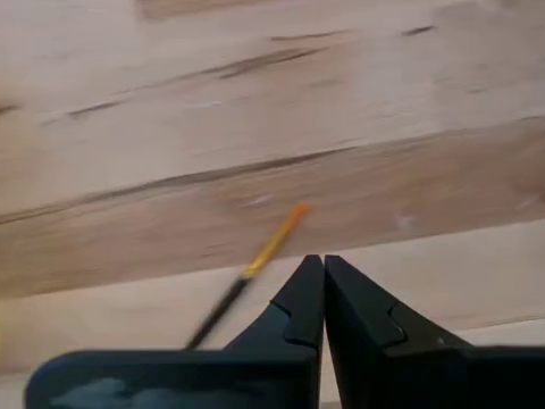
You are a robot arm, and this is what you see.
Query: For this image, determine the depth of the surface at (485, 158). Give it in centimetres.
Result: 14.0 centimetres from the camera.
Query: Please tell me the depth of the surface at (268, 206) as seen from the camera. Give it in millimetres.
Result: Its depth is about 153 millimetres.
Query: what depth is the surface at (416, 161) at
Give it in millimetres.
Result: 142 millimetres or so.
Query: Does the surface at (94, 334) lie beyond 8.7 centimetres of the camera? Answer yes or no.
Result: Yes
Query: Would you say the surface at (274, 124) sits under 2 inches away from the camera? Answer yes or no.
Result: No
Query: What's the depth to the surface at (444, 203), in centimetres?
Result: It's roughly 14.8 centimetres from the lens.
